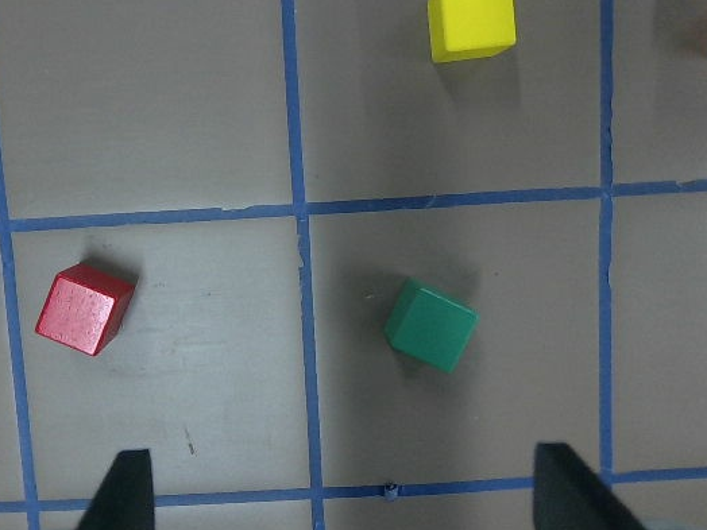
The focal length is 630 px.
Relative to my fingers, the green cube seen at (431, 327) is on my right.
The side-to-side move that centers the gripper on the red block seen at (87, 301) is one hundred sixty-four millimetres to the left.
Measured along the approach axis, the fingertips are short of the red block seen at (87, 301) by three hundred millimetres.
